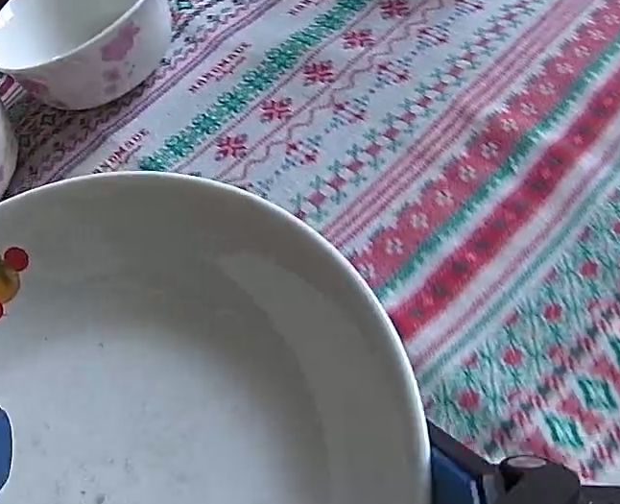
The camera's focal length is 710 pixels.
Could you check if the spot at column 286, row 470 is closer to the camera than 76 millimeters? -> no
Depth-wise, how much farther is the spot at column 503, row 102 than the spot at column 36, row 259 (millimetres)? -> 121
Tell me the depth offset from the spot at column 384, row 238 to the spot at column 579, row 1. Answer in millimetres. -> 46
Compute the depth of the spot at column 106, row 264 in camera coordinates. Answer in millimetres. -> 179
